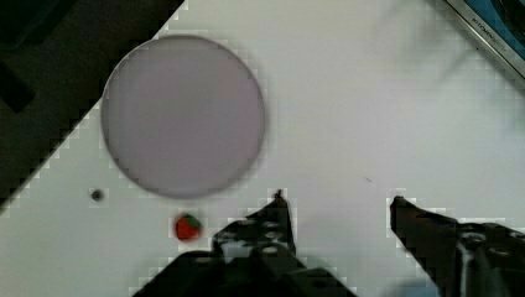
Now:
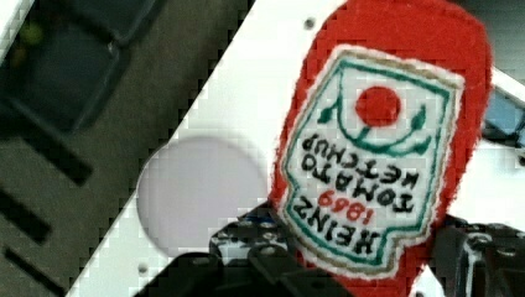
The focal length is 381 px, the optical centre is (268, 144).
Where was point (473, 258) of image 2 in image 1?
on the gripper
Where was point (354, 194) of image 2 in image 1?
out of view
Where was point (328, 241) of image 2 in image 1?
out of view
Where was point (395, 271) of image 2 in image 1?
out of view
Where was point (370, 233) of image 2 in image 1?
out of view
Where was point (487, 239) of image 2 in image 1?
on the gripper
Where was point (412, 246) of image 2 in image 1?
moved
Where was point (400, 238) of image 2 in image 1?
out of view
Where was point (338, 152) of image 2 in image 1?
out of view
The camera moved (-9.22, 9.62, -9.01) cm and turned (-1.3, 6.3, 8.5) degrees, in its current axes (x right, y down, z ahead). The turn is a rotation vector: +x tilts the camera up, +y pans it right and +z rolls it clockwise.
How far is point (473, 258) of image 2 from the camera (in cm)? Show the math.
Match in image 1: it moves with the camera, so can't triangulate
Depth by eye ≈ 11.5 cm
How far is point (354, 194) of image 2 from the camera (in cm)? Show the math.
Match in image 1: out of view, so can't triangulate
Depth by eye ≈ 14.2 cm
